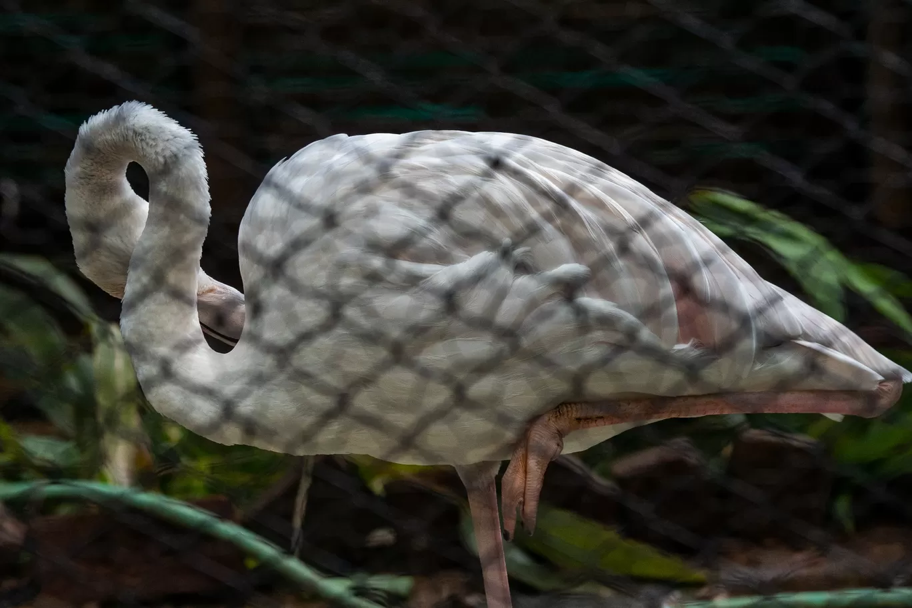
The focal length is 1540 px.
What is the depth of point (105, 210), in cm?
125.4
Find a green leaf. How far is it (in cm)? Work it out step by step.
Pixel: (601, 550)
Edge pixels: (519, 535), (705, 580)
Size in the image = √((705 - 519)² + (580 - 535)²) = 191 px
Actual size ≈ 19.0 cm
Distance from the camera = focal length · actual size / size in the image = 1540 · 19.0 / 191 = 153.2 cm
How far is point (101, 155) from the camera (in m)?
1.22
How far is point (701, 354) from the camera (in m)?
1.18
